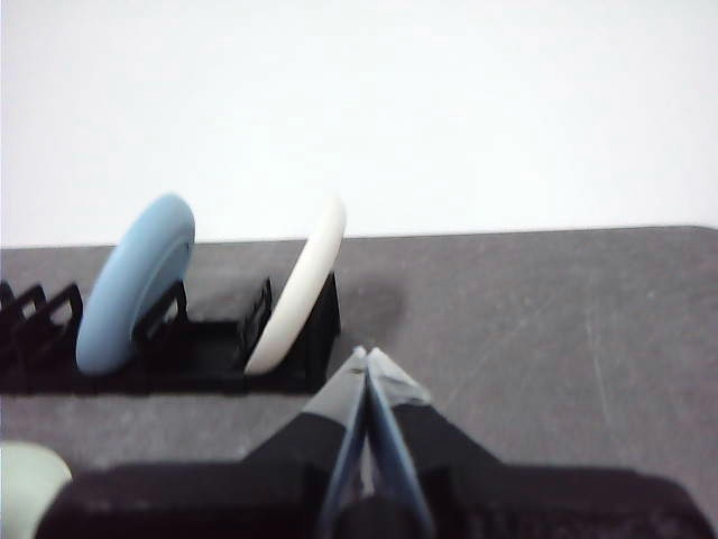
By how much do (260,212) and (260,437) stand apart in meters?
0.481

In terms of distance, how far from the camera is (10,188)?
864 millimetres

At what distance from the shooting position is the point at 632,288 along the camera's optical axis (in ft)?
2.069

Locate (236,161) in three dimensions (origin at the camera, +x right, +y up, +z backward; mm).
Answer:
(-213, 173, -820)

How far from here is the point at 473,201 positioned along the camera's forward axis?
2.681 ft

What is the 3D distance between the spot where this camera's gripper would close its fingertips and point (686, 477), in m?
0.364

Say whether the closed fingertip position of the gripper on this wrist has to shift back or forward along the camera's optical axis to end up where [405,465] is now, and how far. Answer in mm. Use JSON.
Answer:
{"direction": "back", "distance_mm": 53}

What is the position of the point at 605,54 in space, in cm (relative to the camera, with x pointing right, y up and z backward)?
(33.5, 30.2, -71.8)

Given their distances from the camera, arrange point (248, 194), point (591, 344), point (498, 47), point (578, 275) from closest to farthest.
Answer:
point (591, 344) < point (578, 275) < point (498, 47) < point (248, 194)

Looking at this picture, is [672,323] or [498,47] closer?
[672,323]

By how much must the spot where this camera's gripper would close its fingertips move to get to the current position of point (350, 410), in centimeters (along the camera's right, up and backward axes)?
(-0.3, -0.2, 3.6)

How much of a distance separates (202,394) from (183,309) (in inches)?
4.86

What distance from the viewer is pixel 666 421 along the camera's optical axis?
0.430 meters

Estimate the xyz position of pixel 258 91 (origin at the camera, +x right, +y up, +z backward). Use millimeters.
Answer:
(-167, 269, -773)

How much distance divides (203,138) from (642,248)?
26.91 inches

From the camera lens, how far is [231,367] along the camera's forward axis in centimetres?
50.1

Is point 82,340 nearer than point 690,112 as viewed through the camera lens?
Yes

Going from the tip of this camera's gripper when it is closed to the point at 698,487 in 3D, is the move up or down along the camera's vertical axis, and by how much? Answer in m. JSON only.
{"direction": "down", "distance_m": 0.134}

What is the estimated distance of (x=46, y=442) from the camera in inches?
17.94

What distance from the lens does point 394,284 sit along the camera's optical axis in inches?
26.99

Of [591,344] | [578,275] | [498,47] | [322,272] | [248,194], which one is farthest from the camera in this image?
[248,194]

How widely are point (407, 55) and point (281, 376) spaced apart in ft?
1.653

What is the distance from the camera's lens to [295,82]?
76.4 centimetres

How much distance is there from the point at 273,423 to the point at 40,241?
0.692 meters

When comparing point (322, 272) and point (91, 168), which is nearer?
point (322, 272)

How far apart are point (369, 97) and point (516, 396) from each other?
0.498 metres

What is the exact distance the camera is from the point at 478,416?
1.481 feet
